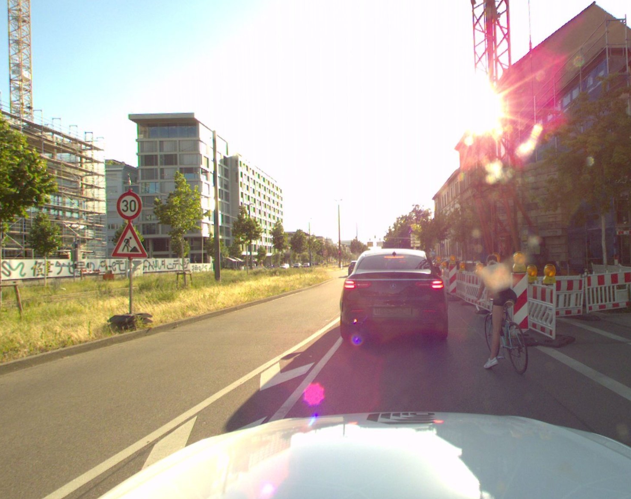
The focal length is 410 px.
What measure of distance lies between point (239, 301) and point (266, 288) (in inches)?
234

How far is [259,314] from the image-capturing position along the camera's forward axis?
12035 mm

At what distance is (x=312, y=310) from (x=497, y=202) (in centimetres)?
797

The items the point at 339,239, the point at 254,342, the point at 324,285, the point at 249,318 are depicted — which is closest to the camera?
the point at 254,342

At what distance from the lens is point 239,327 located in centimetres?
985

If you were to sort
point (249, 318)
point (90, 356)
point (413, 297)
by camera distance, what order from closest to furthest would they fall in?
point (413, 297)
point (90, 356)
point (249, 318)

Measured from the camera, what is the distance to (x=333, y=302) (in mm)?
14625

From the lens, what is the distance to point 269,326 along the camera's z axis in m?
9.81

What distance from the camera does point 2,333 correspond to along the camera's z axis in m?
9.79

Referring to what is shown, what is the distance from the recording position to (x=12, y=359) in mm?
6930

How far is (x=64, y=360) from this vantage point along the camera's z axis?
7.25 meters

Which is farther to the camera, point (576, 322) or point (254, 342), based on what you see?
point (576, 322)

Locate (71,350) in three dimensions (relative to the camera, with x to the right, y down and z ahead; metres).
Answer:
(-3.81, 1.61, 7.58)

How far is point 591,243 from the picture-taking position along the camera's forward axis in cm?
1488

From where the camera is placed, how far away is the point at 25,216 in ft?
42.5

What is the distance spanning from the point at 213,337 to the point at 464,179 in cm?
4414

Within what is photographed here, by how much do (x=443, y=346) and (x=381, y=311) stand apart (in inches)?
48.4

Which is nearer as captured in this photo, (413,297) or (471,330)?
(413,297)

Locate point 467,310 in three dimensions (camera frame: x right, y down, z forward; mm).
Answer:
(4475, 1748, 11468)

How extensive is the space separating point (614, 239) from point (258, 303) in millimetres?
12669

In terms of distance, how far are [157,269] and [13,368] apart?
68172mm

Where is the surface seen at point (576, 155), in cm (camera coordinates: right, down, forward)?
(714, -255, 1021)

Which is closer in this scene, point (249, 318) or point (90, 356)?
point (90, 356)
